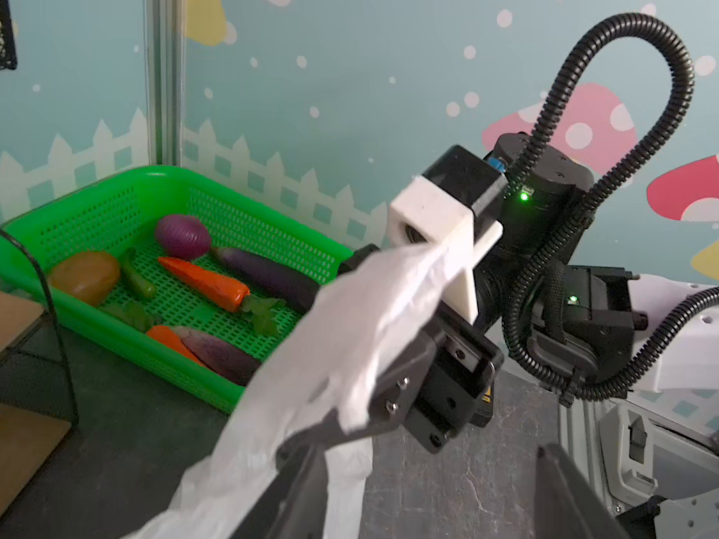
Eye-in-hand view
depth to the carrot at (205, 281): 62.9 cm
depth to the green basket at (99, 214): 62.3 cm
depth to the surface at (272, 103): 63.5 cm
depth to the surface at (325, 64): 57.3 cm
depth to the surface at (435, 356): 21.7 cm
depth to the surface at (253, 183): 72.7 cm
